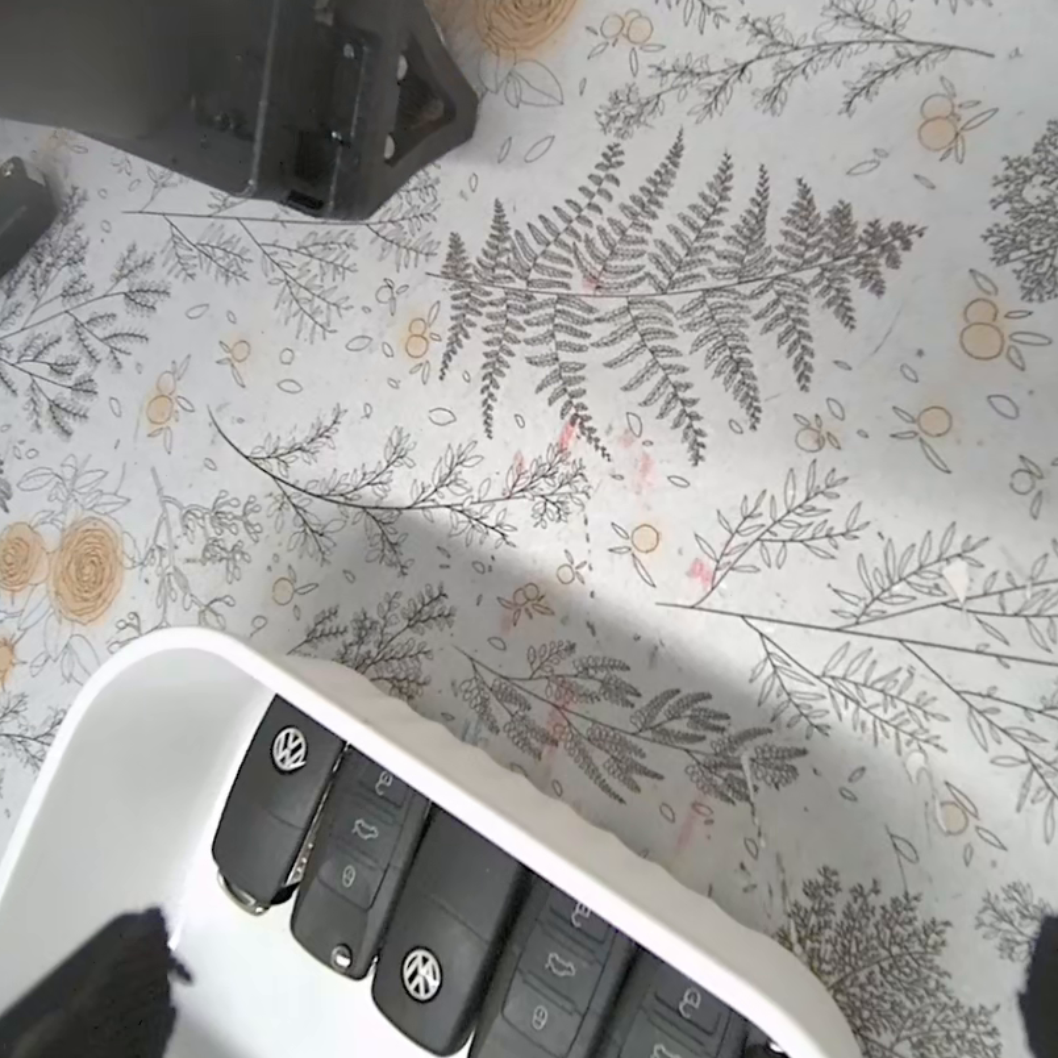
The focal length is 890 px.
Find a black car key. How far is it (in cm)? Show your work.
Position in the image: (465, 878)
Edges: (391, 914), (496, 953)
Size in the image = √((496 - 391)² + (953 - 914)²) = 112 px
Real size ≈ 3.3 cm
Depth = focal length × real size / size in the image = 890 × 3.3 / 112 = 26.2 cm
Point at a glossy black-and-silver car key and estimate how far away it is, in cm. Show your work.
Position in the image: (377, 812)
Edges: (312, 850), (402, 880)
Size in the image = √((402 - 312)² + (880 - 850)²) = 95 px
Real size ≈ 3.0 cm
Depth = focal length × real size / size in the image = 890 × 3.0 / 95 = 28.1 cm
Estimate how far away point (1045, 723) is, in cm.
22.3
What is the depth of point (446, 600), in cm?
29.1
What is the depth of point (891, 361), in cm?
25.2
